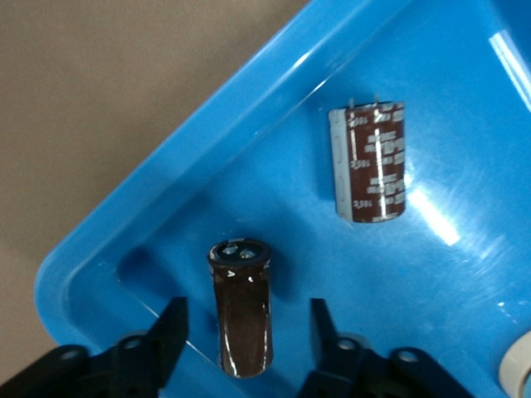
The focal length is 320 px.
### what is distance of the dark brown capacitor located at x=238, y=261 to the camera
141 millimetres.

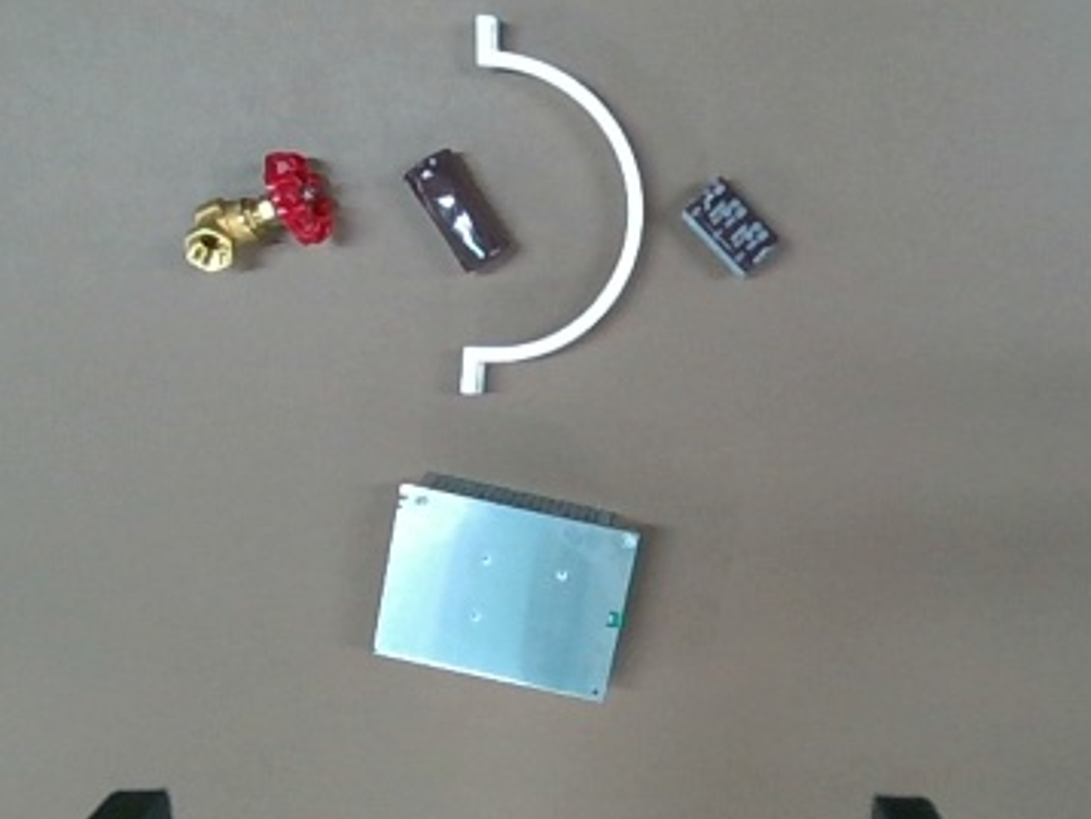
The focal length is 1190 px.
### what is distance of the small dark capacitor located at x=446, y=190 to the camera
618 millimetres.

